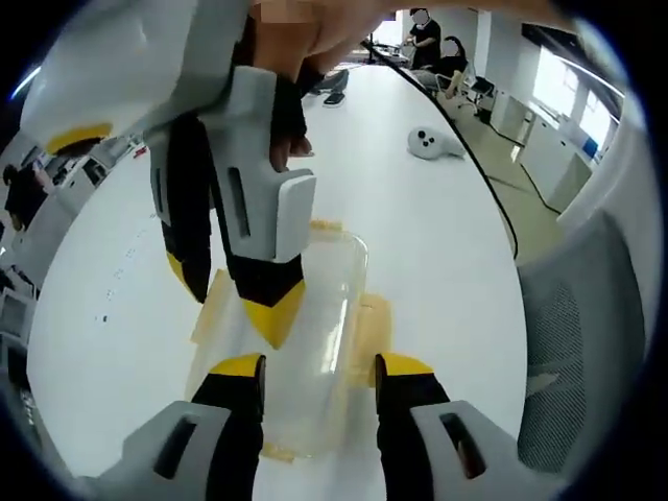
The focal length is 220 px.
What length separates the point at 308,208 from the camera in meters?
0.079

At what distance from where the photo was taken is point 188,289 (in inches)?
5.05

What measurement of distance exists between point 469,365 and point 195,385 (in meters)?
0.283

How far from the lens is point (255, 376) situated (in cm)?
7.7

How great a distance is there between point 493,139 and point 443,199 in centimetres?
301.5

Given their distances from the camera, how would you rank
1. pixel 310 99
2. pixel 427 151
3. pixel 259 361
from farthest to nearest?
pixel 310 99 → pixel 427 151 → pixel 259 361

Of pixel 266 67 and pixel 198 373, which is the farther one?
pixel 198 373

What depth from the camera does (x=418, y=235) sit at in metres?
0.266

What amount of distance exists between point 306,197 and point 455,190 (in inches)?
13.23

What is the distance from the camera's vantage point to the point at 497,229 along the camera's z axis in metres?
0.271

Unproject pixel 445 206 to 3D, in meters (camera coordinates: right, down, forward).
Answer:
(0.173, -0.069, 0.295)

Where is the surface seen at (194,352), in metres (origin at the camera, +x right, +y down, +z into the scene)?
(-0.146, 0.108, 0.188)

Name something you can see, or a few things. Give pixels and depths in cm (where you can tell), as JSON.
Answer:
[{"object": "grey mesh chair", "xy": [583, 344]}, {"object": "white table", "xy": [438, 240], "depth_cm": 26.1}, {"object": "clear container", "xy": [303, 344]}, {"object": "black cable", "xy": [481, 166]}]

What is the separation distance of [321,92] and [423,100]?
35.9 centimetres

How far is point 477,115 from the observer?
7.997 feet

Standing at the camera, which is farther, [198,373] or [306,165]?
[306,165]

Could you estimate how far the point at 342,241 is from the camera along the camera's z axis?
26.2 centimetres

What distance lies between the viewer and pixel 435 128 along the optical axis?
0.341 m
